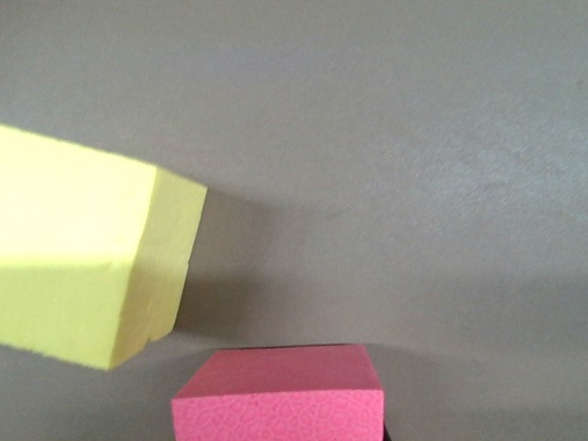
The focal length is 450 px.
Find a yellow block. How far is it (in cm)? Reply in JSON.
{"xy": [67, 237], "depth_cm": 12.9}
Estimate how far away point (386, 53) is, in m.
0.181
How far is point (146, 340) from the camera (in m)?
0.161
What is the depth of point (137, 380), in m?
0.192
